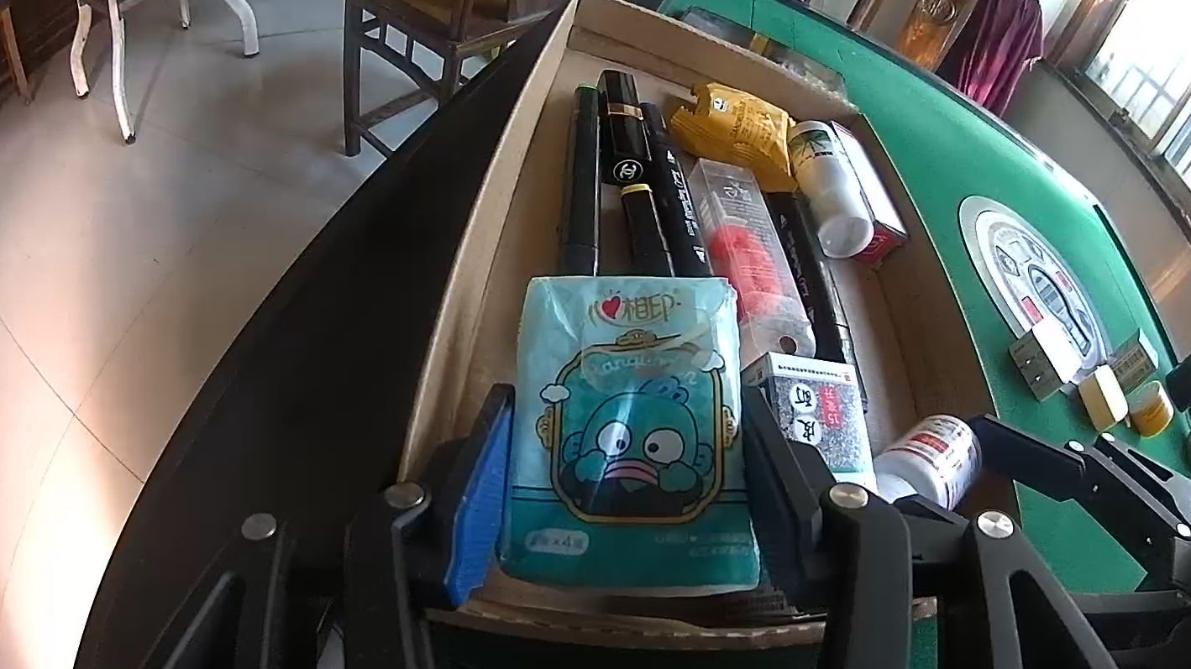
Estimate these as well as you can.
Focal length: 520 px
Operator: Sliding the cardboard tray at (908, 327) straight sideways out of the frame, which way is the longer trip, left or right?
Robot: Left
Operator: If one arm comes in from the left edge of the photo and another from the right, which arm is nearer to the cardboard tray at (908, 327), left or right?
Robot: Right
